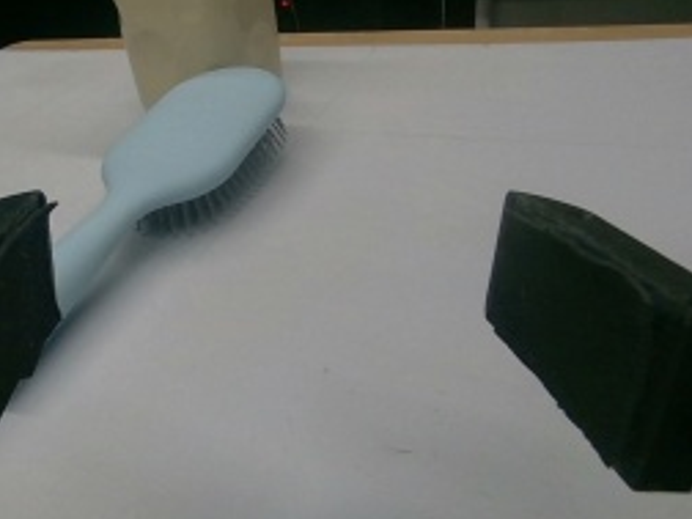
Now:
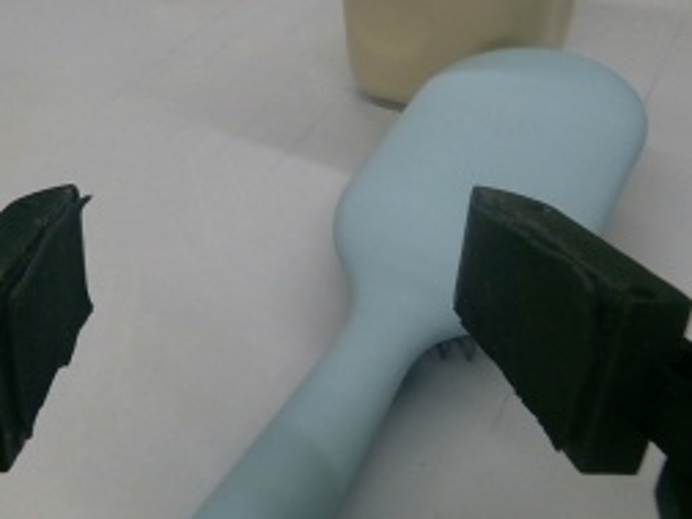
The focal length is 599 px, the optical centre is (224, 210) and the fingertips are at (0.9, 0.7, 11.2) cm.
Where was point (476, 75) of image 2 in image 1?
[193, 82]
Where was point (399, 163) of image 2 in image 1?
[143, 131]
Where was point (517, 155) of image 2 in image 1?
[204, 115]
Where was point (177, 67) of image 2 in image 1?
[29, 122]
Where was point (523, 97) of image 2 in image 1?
[214, 87]
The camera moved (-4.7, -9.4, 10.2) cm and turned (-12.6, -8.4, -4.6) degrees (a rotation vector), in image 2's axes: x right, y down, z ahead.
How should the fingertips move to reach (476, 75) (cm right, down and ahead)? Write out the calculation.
In image 1: (193, 82)
Lens distortion: small
Without the rotation = (193, 82) rotated by (12.6, 8.4, 4.6) degrees = (299, -65)
Parallax in x = 299 - 476 = -177 px
Pixels from centre = 299 - 224 = 75 px
Depth = (focal length * move right - pixels from centre * move ahead) / parallax = (599 * (-4.7) - 75 * 10.2) / (-177) = (-2815.3 - 765) / (-177) = -3580.3 / (-177) = 20.2 cm
Right of the camera = (x - centre x) * depth / focal length = (476 - 224) * 20.2 / 599 = 8.5 cm
Down from the camera = (y - centre y) * depth / focal length = (75 - 210) * 20.2 / 599 = -4.6 cm
Offset = (right, down, depth) - fingertips = (8.5, -4.6, 20.2) - (0.9, 0.7, 11.2) = (7.6, -5.3, 9.0) cm
Between the fingers? no
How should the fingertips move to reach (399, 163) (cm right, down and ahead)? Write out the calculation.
In image 1: (143, 131)
Lens distortion: small
Without the rotation = (143, 131) rotated by (12.6, 8.4, 4.6) degrees = (242, -11)
Parallax in y = -11 - 163 = -174 px
Pixels from centre = -11 - 210 = -221 px
Depth = (focal length * move down - pixels from centre * move ahead) / parallax = (599 * (-9.4) - (-221) * 10.2) / (-174) = (-5630.6 - (-2254.2)) / (-174) = -3376.4 / (-174) = 19.4 cm
Right of the camera = (x - centre x) * depth / focal length = (399 - 224) * 19.4 / 599 = 5.7 cm
Down from the camera = (y - centre y) * depth / focal length = (163 - 210) * 19.4 / 599 = -1.5 cm
Offset = (right, down, depth) - fingertips = (5.7, -1.5, 19.4) - (0.9, 0.7, 11.2) = (4.8, -2.2, 8.2) cm
Between the fingers? no
